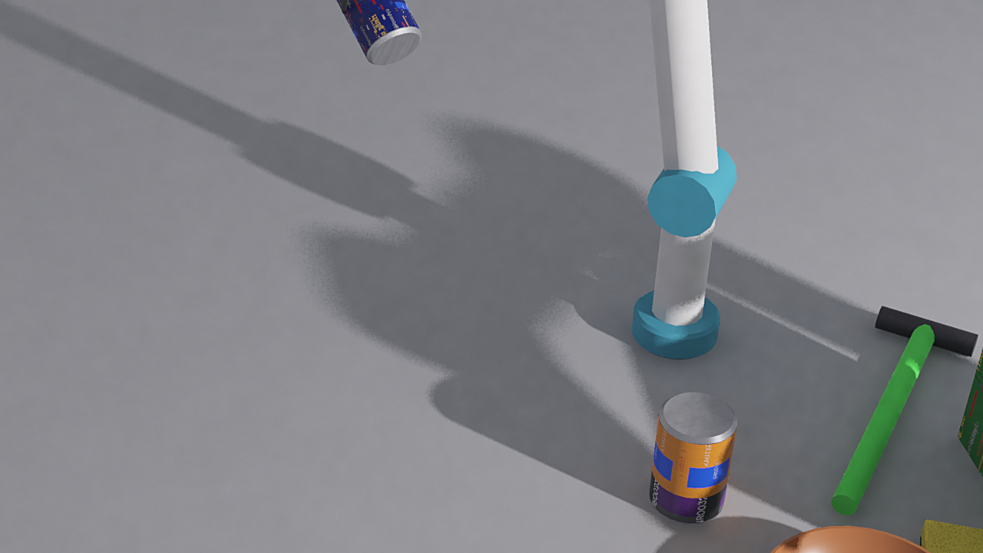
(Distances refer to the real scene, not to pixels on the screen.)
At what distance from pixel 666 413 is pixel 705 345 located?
0.259 m

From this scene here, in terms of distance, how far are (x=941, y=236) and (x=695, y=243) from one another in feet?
1.519

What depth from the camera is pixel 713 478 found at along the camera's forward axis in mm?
1320

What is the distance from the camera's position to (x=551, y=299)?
65.20 inches

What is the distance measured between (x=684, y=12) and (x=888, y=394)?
46.5cm

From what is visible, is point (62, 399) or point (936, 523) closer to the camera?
point (936, 523)

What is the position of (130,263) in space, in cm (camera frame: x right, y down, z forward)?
(-43.7, -1.6, 169.5)

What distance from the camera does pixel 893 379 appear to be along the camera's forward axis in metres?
1.512

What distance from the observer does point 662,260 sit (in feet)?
5.018

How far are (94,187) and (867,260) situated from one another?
0.998 meters

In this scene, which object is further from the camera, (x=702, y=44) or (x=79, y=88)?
(x=79, y=88)

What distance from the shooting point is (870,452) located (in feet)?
4.623

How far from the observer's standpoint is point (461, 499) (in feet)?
4.511

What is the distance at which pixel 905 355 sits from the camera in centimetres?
154.4

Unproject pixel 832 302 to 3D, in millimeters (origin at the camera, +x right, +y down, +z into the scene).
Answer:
(405, 31, 1664)

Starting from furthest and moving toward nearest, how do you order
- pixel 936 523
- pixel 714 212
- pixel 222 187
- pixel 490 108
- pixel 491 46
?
pixel 491 46 → pixel 490 108 → pixel 222 187 → pixel 714 212 → pixel 936 523

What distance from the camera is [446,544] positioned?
1324mm

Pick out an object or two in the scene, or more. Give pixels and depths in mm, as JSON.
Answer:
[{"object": "can", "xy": [692, 457], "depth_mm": 1302}]
